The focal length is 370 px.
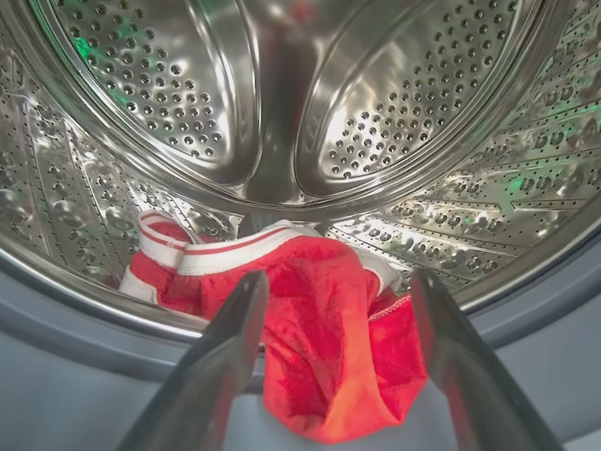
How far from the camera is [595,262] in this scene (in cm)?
16.1

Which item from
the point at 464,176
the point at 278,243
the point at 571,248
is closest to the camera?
the point at 571,248

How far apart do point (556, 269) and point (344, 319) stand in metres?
0.111

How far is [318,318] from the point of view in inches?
7.49

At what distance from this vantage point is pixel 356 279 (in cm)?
19.9

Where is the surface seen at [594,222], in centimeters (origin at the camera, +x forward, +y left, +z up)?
(16.6, -14.4, 0.2)

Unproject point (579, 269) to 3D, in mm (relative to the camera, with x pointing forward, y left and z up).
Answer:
(166, -136, -21)

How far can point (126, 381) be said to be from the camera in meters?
0.165

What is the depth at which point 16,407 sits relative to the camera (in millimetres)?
134

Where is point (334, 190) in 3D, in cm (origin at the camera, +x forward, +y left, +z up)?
(46.5, -4.3, 4.3)

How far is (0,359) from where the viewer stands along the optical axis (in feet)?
0.450

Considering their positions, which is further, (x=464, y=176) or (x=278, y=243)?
(x=464, y=176)

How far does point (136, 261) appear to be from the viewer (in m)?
0.294

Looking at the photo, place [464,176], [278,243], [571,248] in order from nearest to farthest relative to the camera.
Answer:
[571,248]
[278,243]
[464,176]

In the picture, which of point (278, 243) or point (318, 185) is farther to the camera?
point (318, 185)

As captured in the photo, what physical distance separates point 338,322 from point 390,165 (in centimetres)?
30.2

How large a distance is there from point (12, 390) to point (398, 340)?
15.6 cm

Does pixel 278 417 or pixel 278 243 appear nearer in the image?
pixel 278 417

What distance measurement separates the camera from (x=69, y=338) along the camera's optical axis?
0.162m

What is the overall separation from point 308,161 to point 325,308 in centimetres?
27.9

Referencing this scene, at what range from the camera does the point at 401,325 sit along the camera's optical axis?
0.588 feet

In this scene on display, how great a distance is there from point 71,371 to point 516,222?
1.139 ft

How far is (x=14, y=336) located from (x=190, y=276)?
0.129 metres
